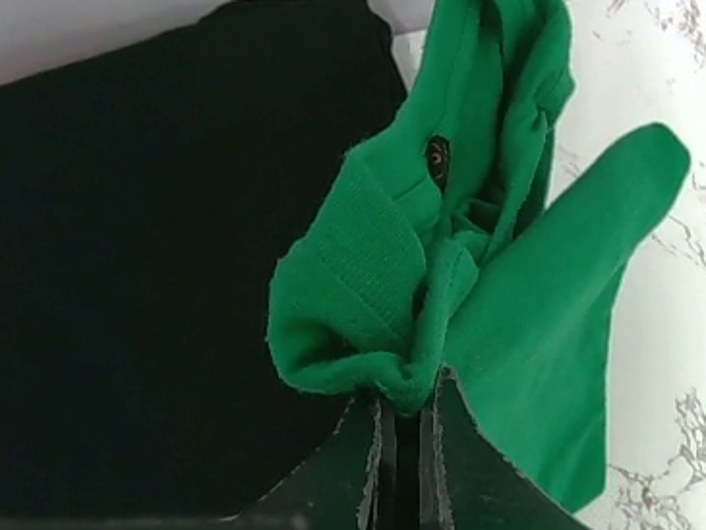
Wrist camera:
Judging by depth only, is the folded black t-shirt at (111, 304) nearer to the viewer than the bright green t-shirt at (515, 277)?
No
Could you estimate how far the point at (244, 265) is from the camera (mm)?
348mm
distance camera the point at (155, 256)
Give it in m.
0.352m
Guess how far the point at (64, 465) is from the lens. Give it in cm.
34.7cm
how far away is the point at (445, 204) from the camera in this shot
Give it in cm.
15.5cm
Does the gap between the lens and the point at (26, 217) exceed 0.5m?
No
